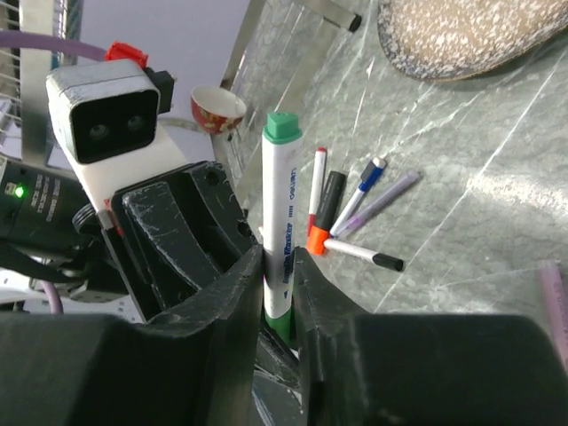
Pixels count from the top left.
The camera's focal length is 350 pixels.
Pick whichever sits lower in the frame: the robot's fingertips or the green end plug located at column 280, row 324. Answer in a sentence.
In the frame, the green end plug located at column 280, row 324 appears lower than the robot's fingertips.
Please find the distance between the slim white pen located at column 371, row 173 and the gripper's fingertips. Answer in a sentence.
Right now, the slim white pen located at column 371, row 173 is 24.8 cm from the gripper tips.
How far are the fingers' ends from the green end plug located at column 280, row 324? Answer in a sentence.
The straight-line distance between the gripper tips and the green end plug located at column 280, row 324 is 3.7 cm.
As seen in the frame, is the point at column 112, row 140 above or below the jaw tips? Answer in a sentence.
The point at column 112, row 140 appears above the jaw tips in the frame.
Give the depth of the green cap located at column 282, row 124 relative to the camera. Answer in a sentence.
The camera is separated from the green cap located at column 282, row 124 by 9.2 cm.
